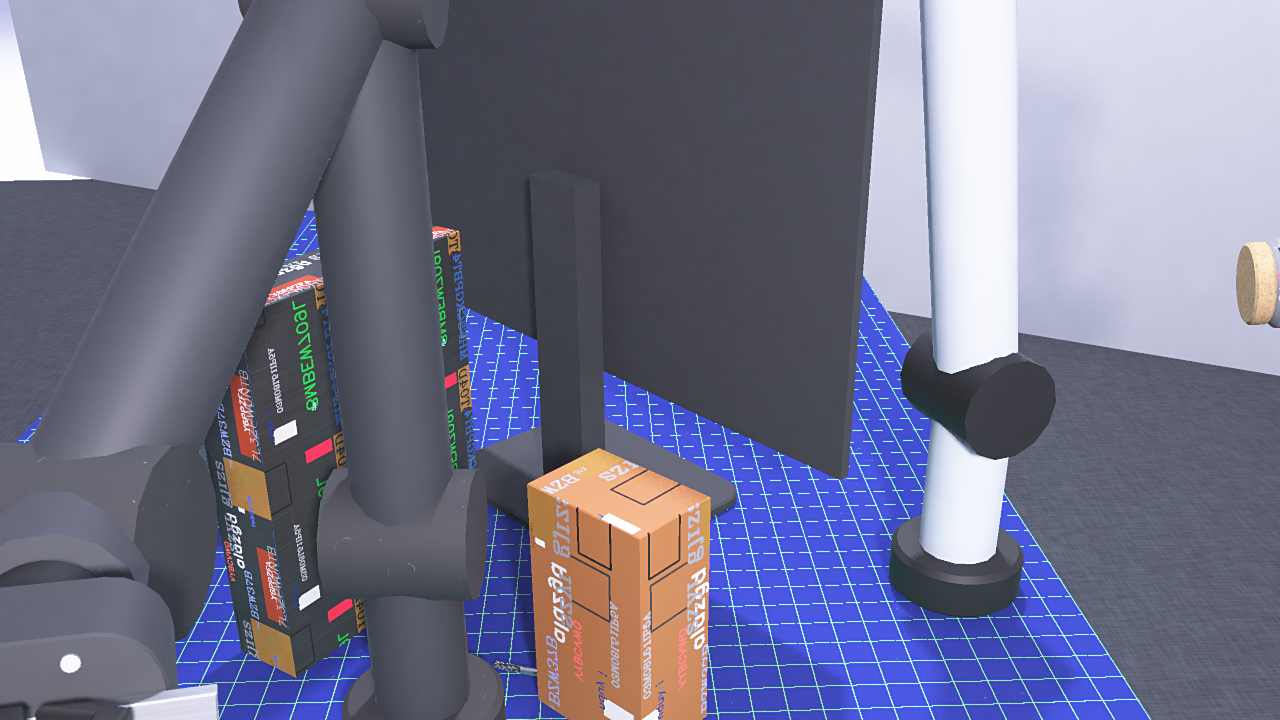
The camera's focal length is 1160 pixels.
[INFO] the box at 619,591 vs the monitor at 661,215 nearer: The box.
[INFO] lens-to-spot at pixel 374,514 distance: 635 mm.
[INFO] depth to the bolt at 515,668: 785 mm.
